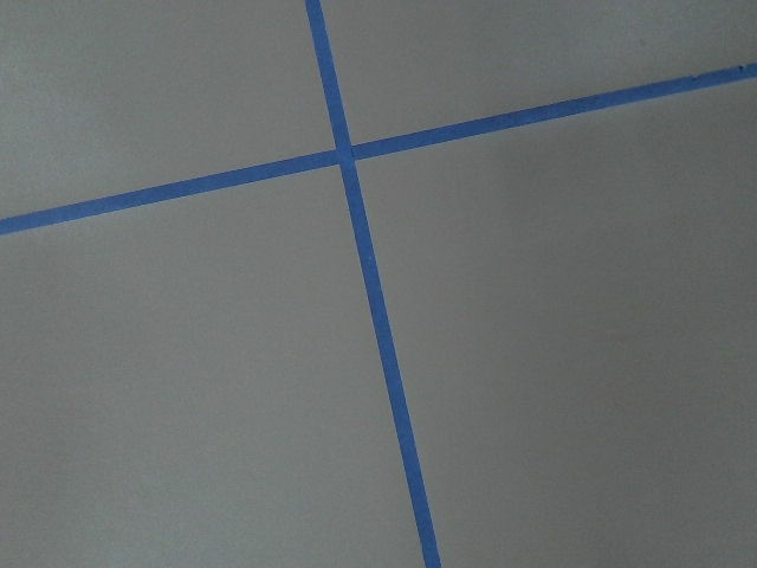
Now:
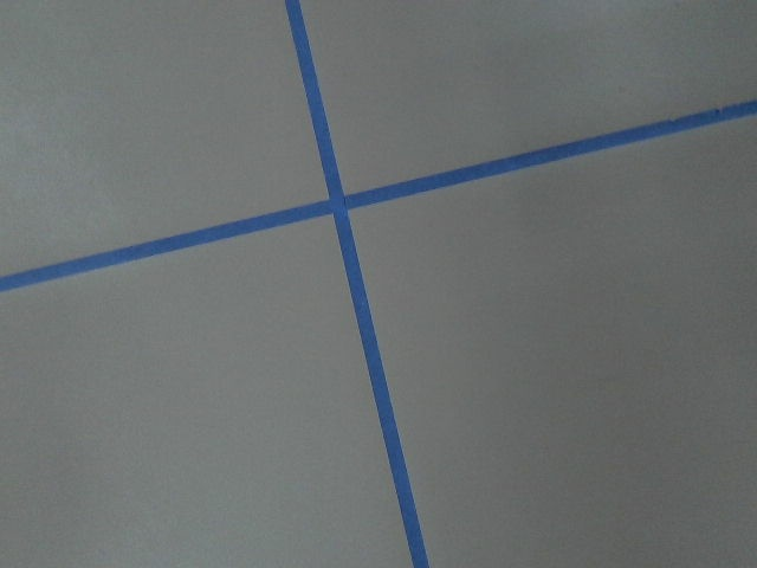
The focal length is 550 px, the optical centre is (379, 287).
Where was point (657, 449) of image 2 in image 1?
[663, 445]
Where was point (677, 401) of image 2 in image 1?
[684, 397]
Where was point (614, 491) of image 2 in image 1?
[619, 487]
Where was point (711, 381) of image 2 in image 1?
[719, 377]
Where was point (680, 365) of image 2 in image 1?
[688, 360]
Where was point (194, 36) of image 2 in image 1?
out of view
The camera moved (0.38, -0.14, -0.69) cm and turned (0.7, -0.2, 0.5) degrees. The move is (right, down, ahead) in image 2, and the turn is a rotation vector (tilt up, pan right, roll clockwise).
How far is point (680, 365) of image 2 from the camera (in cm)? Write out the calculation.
In image 1: (688, 360)
Lens distortion: small
Without the rotation = (688, 360) rotated by (-0.7, 0.2, -0.5) degrees = (692, 364)
Shift in x = 692 − 680 = 12 px
Pixels from centre = 692 − 379 = 313 px
Depth = (focal length × move right − pixels from centre × move ahead) / shift = (550 × 0.38 − 313 × (-0.69)) / 12 = (209 − (-215.97)) / 12 = 424.97 / 12 = 35.4 cm
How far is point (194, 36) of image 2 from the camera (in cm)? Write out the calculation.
In image 1: out of view, so can't triangulate
Depth ≈ 36.5 cm
